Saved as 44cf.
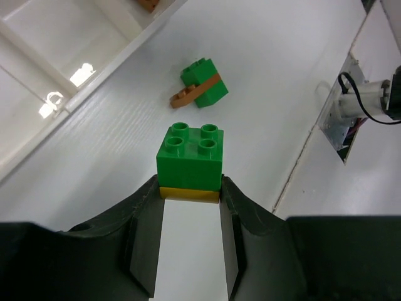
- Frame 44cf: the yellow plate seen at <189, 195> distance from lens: 129 millimetres
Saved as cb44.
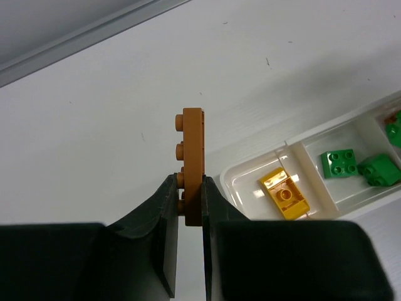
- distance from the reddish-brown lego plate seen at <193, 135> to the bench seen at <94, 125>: 276 millimetres
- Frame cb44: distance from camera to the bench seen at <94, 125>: 352 millimetres
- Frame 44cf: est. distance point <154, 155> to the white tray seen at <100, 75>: 115 millimetres
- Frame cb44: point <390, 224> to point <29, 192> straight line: 468 millimetres
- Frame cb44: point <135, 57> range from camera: 369 millimetres
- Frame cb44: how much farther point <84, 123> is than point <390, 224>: 66 millimetres
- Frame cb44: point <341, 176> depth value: 285 millimetres
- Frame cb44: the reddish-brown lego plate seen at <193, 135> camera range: 123 millimetres
